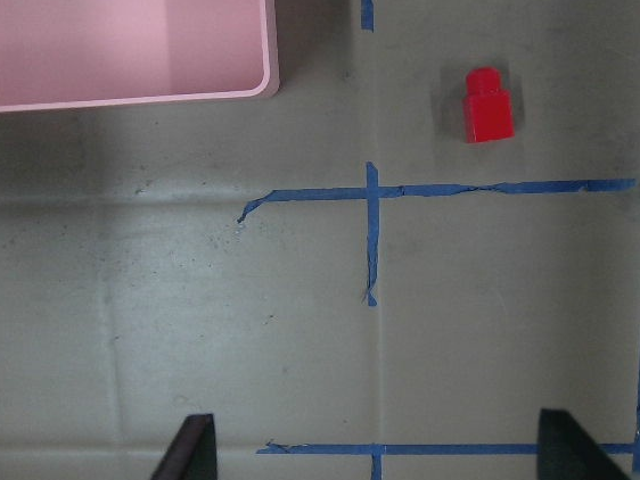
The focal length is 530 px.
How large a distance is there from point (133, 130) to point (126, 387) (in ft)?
0.785

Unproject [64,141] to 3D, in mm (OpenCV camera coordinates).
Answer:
(-224, -86, 469)

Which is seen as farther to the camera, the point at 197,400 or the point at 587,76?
the point at 197,400

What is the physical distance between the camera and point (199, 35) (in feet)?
1.447

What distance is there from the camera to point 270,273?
1.556ft

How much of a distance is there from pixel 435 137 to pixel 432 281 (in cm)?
12.5

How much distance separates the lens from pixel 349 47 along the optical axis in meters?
0.434

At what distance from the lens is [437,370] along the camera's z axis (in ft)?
1.565

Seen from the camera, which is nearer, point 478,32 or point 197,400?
point 478,32

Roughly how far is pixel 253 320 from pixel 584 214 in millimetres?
303

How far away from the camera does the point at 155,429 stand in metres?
0.511

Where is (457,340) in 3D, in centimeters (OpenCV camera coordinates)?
(12.2, 9.0, 47.1)

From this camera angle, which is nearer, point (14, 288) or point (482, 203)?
point (482, 203)

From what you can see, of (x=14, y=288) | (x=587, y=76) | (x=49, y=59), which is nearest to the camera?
(x=587, y=76)

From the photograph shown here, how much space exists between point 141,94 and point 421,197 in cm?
25.4

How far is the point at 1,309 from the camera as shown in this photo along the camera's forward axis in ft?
1.650

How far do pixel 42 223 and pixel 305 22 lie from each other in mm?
294

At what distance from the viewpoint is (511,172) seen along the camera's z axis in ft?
1.447

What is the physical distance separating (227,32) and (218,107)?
0.062 meters

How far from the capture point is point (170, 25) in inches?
17.39

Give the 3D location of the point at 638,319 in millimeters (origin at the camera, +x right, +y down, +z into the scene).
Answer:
(277, 69, 454)

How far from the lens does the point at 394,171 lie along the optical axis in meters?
0.449

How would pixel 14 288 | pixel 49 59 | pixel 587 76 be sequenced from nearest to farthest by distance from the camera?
pixel 587 76 → pixel 49 59 → pixel 14 288
